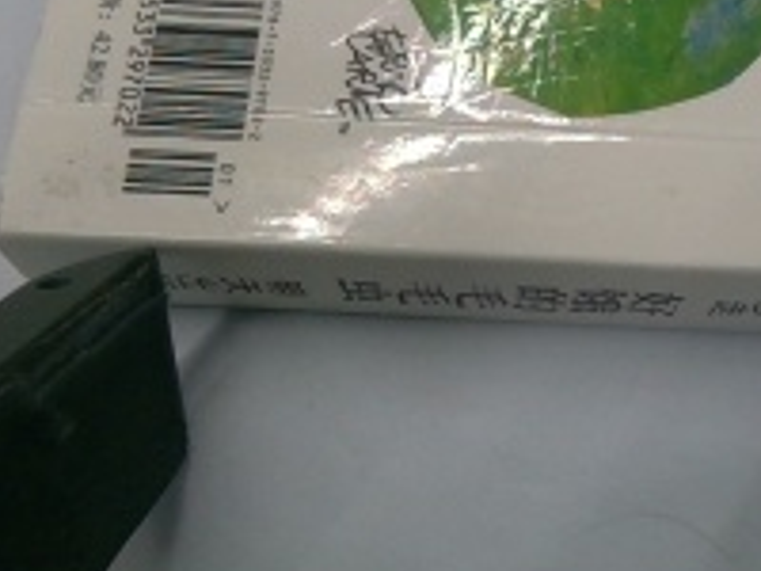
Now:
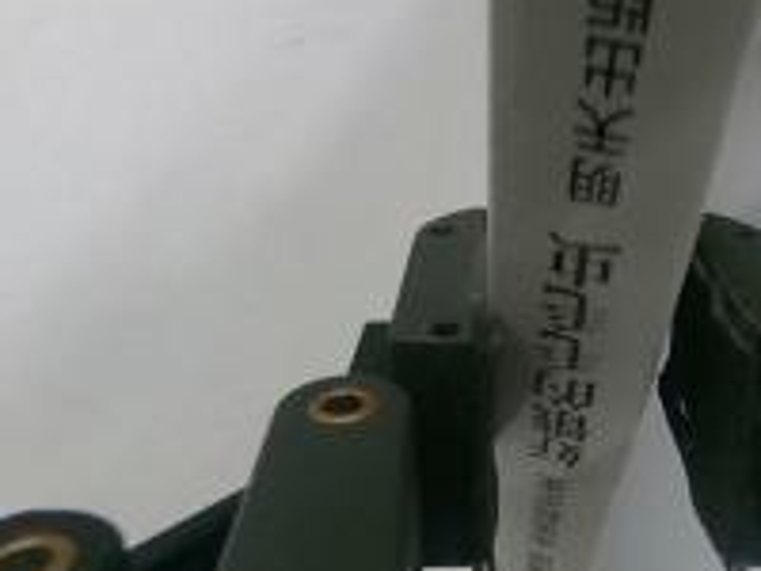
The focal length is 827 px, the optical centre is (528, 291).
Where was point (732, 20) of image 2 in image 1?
moved
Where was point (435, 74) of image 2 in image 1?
out of view
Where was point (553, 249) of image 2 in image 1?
moved
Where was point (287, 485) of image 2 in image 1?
on the gripper
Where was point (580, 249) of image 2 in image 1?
moved
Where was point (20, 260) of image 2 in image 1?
out of view
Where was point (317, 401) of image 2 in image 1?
on the gripper
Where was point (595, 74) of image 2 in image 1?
moved
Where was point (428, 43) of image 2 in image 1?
out of view
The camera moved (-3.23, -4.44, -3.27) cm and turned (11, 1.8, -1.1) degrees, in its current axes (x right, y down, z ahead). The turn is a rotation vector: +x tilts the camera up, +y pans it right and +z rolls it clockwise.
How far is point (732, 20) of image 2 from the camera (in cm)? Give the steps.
In image 1: it moved, so can't triangulate
Depth ≈ 5.6 cm
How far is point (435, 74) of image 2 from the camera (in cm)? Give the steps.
In image 1: out of view, so can't triangulate
Depth ≈ 21.0 cm
